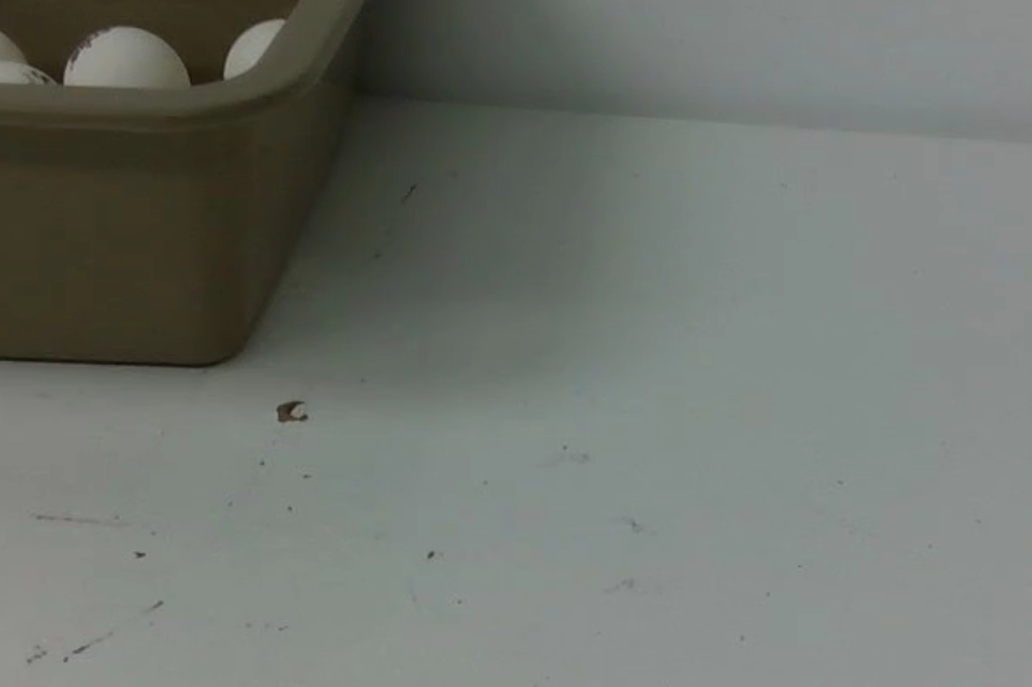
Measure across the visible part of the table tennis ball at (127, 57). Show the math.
Actual size: about 3.3 cm
Endpoints: (71, 57), (178, 57)
Size in pixels = 178 - 71 = 107 px
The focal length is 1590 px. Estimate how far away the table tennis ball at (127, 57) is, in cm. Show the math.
Depth = focal length * actual size / size in pixels = 1590 * 3.3 / 107 = 49.0 cm
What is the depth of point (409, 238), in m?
0.505
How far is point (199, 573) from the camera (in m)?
0.370
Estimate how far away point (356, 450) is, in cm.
41.1
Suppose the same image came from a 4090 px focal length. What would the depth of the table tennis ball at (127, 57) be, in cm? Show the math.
Depth = focal length * actual size / size in pixels = 4090 * 3.3 / 107 = 126.1 cm
